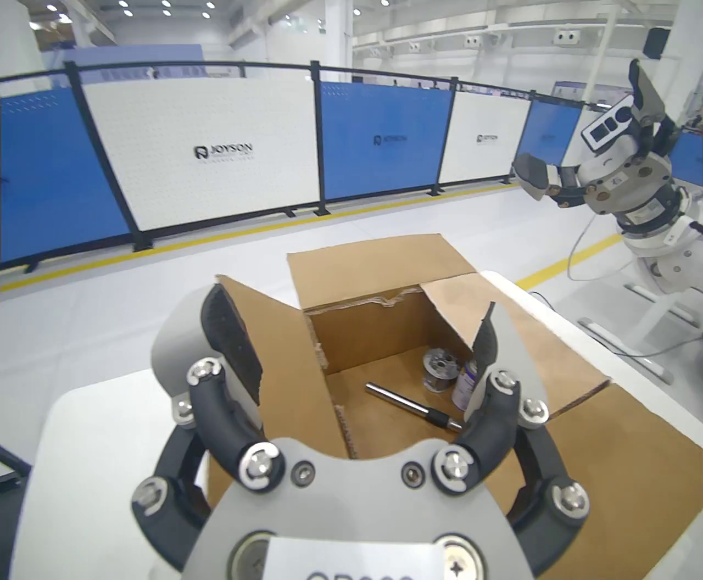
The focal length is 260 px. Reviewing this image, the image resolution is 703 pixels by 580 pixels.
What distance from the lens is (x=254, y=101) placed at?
1791mm

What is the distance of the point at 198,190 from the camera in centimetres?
191.6

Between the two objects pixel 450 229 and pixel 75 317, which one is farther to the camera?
pixel 450 229

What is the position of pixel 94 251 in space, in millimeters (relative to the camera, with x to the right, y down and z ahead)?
(-1978, -292, 1850)

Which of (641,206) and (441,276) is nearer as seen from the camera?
(641,206)

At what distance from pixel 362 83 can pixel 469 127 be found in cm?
139.9

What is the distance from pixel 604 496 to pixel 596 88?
30.087 feet

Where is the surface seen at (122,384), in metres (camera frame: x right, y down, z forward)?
(-0.402, 0.159, 0.424)

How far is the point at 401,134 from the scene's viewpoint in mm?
2510

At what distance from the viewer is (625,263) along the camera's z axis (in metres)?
2.048

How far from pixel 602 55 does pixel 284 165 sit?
815.3 cm

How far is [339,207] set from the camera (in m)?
2.667

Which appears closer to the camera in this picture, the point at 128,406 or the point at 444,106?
the point at 128,406

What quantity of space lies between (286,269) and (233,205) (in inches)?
32.80

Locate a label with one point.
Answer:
(356, 570)

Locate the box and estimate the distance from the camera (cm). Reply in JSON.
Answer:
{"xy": [379, 269], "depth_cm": 42.6}

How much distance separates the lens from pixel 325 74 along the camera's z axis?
1945mm

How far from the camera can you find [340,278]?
1.323 ft

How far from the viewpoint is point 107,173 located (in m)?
1.578
